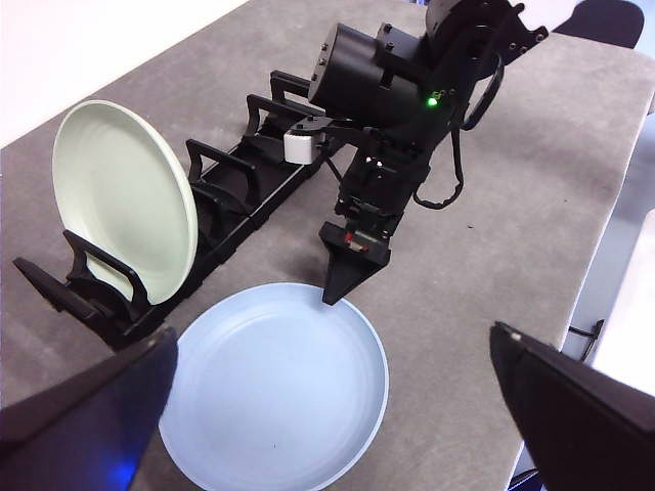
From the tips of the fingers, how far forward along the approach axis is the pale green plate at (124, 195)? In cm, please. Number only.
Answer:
34.4
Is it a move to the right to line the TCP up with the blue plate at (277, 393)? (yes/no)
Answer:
No
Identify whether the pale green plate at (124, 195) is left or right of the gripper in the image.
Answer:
left
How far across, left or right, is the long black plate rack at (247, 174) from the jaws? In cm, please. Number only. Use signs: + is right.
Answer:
-10.0
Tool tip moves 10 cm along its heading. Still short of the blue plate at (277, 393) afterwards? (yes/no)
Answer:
Yes
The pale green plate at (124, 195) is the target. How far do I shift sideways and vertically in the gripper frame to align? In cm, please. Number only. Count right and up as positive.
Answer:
(-21.3, -4.5)
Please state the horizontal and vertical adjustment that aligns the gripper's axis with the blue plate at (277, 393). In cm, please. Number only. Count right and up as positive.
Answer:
(-5.2, -20.2)
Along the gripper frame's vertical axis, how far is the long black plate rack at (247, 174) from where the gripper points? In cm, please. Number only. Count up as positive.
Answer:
-3.6
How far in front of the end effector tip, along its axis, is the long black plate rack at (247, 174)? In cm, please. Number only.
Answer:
40.6
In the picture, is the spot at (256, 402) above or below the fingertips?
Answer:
Below
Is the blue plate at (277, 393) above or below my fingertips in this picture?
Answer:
Below
